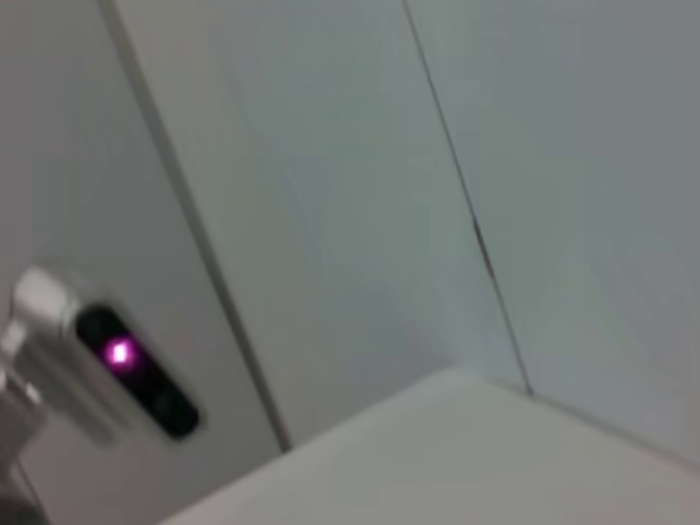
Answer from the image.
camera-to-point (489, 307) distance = 67.7 centimetres
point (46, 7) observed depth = 121.6 centimetres
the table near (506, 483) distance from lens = 62.5 centimetres
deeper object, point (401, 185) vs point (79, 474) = point (79, 474)
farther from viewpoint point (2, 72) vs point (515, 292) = point (2, 72)
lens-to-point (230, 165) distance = 104.0 centimetres
